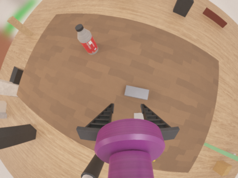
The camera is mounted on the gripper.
I need to know which is nearer the camera, the block seen at column 136, row 92 or the surface at column 113, row 55.
The block seen at column 136, row 92.
Camera-to-surface at column 159, row 176 range? Measure in inches.
44.0 in.
Need to know the nearer one: the bottle seen at column 86, row 39 or the surface at column 42, row 145.
The bottle seen at column 86, row 39.
Tell me whether the surface at column 183, row 65 is closer to the camera than the surface at column 218, row 54.
Yes.
Camera distance of the surface at column 54, row 91? Measure in inches.
18.3 in.
Could you estimate how far the surface at column 214, row 87 is from the camera? Measure in inches.
15.9 in.
